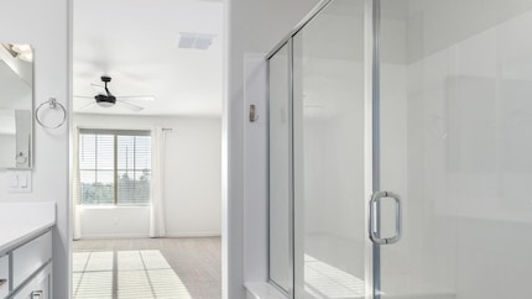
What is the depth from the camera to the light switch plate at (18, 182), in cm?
221.7
